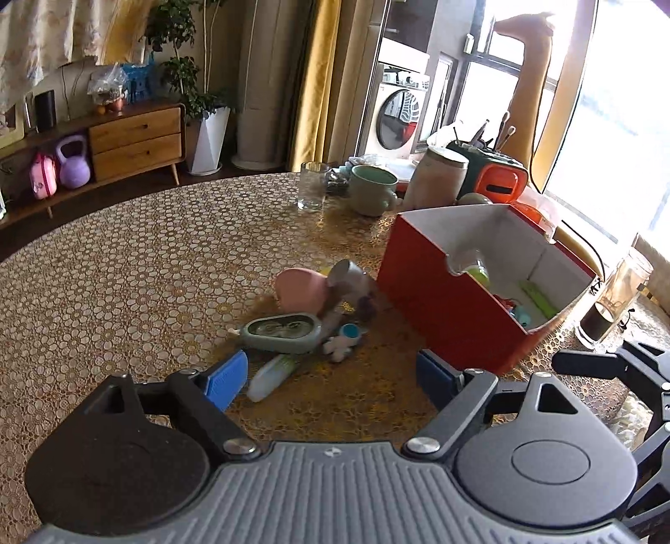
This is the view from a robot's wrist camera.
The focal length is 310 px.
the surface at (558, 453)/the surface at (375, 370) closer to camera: surface at (558, 453)
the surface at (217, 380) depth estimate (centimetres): 10.1
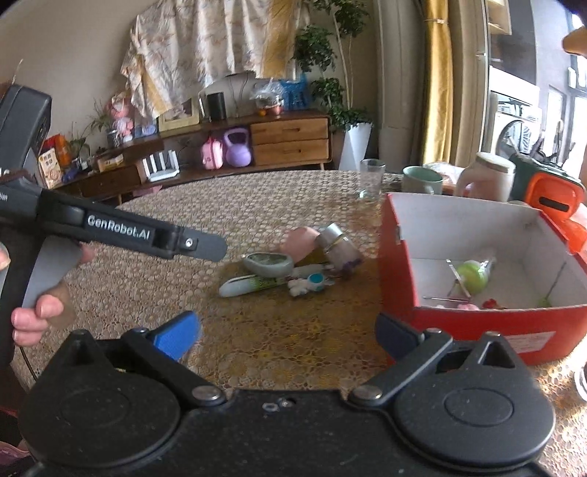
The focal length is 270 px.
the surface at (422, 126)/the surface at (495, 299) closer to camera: surface at (495, 299)
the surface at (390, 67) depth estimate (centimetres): 137.0
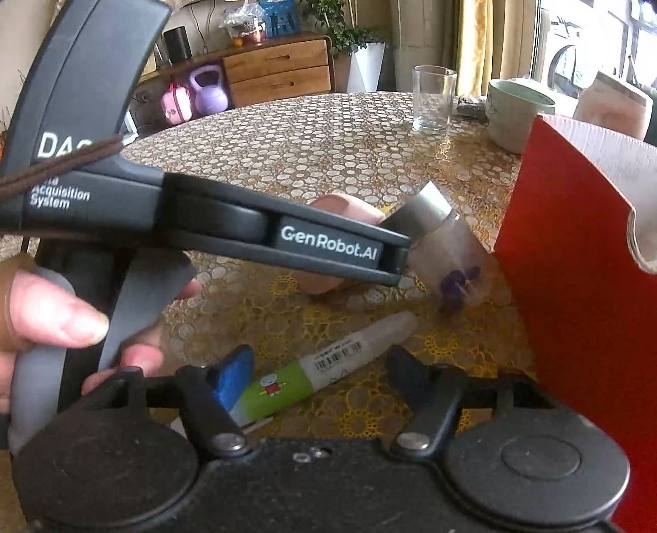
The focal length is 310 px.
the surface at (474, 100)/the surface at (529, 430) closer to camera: surface at (529, 430)
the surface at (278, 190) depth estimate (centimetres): 28.0
